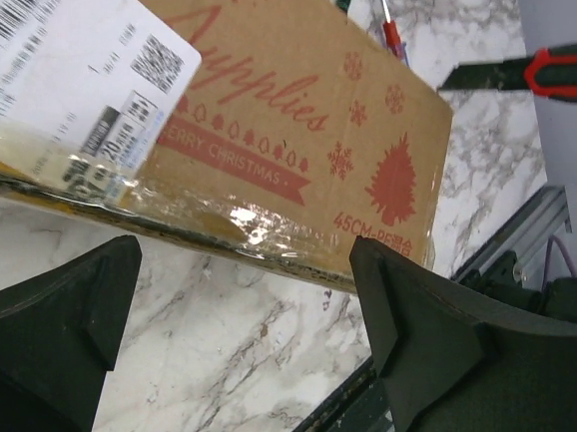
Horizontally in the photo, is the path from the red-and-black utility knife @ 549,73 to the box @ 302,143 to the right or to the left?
Left
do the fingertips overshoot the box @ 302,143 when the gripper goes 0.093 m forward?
Yep
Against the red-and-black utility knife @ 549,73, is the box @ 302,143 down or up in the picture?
Down
